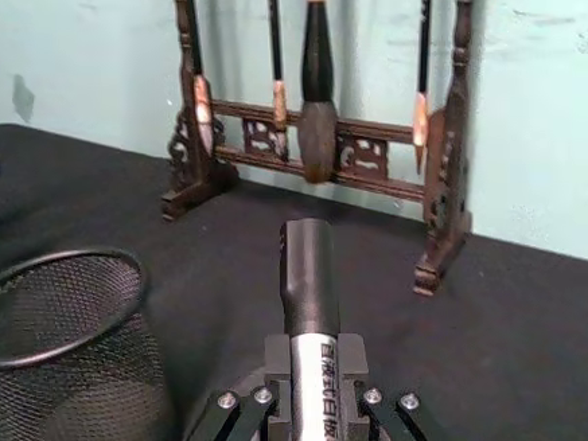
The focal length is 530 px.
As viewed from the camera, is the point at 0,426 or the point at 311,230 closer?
the point at 311,230

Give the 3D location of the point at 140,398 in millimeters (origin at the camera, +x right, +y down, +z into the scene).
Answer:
(-70, 81, 246)

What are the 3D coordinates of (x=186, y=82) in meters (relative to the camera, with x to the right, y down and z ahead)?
(-0.098, -0.126, 0.475)

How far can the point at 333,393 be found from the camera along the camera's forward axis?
0.149m

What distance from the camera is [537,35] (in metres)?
0.358

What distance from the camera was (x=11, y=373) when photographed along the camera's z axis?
0.209 metres

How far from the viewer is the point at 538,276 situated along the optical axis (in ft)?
1.284

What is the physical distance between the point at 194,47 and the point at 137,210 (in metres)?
0.176

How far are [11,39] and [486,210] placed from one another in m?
0.697

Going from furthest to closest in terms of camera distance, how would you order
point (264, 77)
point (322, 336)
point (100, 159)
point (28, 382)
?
1. point (100, 159)
2. point (264, 77)
3. point (28, 382)
4. point (322, 336)

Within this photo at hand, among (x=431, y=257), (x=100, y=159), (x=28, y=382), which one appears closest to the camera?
(x=28, y=382)

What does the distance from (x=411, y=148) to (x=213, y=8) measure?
0.815 ft

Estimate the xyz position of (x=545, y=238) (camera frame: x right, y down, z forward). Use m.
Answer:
(0.198, 0.014, 0.418)

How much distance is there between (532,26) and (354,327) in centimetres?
24.0

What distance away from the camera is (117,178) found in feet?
1.983

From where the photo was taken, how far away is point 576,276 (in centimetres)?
38.8

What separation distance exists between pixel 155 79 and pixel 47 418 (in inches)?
18.16

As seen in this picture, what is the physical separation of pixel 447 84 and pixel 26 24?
23.54 inches

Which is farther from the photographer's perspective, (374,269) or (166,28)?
(166,28)

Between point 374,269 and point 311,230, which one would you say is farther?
point 374,269

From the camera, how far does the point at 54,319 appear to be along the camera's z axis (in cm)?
28.3

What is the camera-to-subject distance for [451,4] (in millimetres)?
379

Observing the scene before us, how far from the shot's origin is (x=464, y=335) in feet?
1.117
